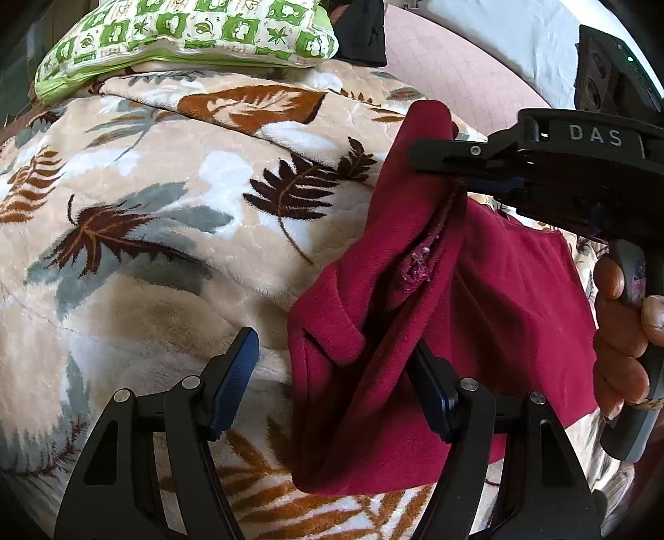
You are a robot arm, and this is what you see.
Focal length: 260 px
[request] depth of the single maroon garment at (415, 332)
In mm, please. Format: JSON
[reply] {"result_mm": 91}
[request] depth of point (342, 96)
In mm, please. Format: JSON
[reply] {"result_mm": 256}
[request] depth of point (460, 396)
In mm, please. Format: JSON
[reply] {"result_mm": 68}
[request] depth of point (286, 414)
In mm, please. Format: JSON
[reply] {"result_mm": 110}
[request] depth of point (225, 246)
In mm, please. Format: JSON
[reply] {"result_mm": 136}
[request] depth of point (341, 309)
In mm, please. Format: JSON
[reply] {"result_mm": 95}
